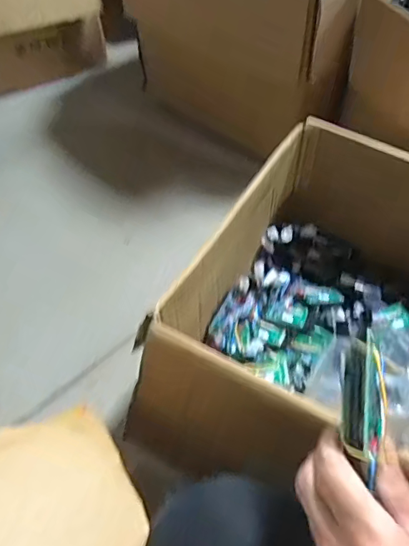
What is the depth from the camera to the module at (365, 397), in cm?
27.3
